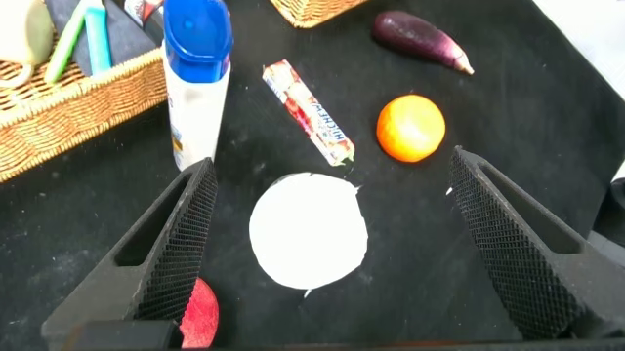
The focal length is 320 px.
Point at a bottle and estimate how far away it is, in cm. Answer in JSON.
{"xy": [198, 27], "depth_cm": 15.0}
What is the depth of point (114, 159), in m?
0.271
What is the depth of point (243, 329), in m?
0.259
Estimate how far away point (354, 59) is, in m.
0.402
